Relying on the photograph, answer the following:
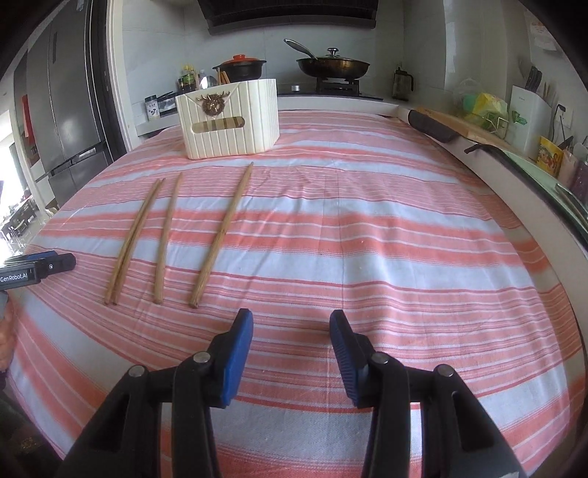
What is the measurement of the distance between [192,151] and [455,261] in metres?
0.41

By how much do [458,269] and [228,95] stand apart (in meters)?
0.36

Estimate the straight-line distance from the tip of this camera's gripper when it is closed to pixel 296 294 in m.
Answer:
0.02

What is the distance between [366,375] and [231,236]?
154 millimetres

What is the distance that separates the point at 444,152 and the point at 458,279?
388mm

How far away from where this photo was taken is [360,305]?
0.13 metres

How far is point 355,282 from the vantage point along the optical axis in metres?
0.15

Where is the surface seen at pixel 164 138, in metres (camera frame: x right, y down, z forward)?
(-0.378, -0.350, 0.539)

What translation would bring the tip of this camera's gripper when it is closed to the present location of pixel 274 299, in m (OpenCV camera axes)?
(-0.011, -0.008, 0.012)

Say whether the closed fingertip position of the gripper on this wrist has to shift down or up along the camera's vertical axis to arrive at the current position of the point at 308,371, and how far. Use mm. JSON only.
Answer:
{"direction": "down", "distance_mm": 24}

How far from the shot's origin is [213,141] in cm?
32.4

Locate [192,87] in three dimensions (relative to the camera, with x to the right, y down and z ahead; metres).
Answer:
(-0.536, -0.916, 0.905)

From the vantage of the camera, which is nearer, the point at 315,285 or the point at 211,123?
the point at 315,285

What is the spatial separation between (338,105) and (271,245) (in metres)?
0.67

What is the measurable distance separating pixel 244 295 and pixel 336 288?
0.06 m

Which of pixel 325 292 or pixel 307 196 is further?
pixel 307 196

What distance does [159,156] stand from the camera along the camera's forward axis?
389mm

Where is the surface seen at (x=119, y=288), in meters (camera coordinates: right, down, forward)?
(-0.141, 0.028, 0.147)

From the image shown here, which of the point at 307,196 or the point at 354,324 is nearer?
the point at 354,324

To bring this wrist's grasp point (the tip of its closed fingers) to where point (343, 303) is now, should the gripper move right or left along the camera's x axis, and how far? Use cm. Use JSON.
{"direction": "right", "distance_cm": 3.2}

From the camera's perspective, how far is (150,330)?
0.12 metres

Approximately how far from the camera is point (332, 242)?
0.18 metres

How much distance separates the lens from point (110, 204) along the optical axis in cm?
26.4

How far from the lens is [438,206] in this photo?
212 mm

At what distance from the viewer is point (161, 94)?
2.539ft

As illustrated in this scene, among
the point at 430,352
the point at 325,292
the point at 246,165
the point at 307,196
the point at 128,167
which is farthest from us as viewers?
the point at 128,167

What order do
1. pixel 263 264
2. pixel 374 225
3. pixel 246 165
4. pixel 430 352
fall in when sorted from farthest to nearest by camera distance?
pixel 246 165 → pixel 374 225 → pixel 263 264 → pixel 430 352
